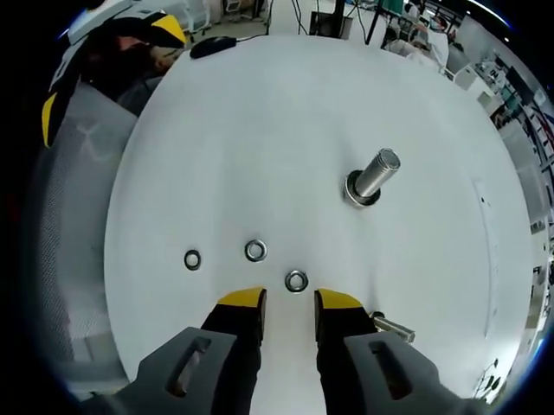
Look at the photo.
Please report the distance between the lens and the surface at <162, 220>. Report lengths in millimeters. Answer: 157
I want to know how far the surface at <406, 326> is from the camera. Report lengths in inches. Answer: 4.9
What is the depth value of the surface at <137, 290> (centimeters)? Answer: 13.3
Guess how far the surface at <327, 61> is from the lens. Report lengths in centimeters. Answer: 25.0
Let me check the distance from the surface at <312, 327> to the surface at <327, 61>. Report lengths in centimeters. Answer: 39.7
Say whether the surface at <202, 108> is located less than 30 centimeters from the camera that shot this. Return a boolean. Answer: True
